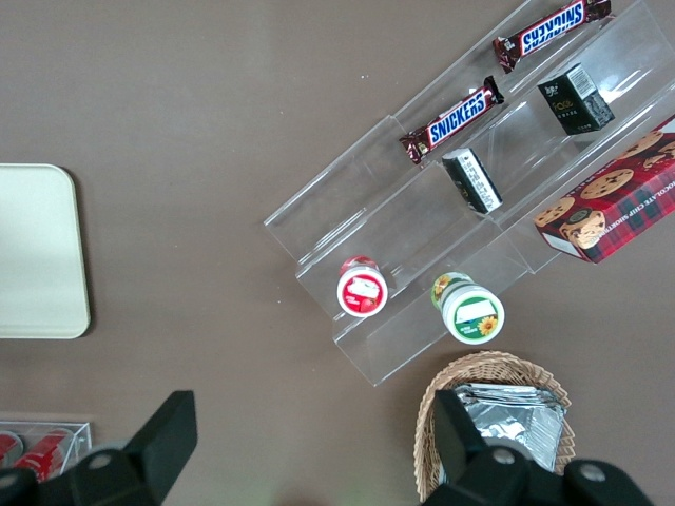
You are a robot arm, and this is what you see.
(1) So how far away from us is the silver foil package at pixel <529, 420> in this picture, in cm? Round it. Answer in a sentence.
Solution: The camera depth at the silver foil package at pixel <529, 420> is 58 cm.
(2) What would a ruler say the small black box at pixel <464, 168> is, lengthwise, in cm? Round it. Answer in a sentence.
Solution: Judging from the image, the small black box at pixel <464, 168> is about 7 cm long.
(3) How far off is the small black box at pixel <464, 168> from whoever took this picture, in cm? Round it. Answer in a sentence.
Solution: The small black box at pixel <464, 168> sits 43 cm from the camera.
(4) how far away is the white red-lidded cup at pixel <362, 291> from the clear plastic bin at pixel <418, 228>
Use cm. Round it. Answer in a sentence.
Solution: Taking depth into account, the clear plastic bin at pixel <418, 228> and the white red-lidded cup at pixel <362, 291> are 23 cm apart.
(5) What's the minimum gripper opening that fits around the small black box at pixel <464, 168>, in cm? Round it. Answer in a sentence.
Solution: The real width of the small black box at pixel <464, 168> is roughly 4 cm.
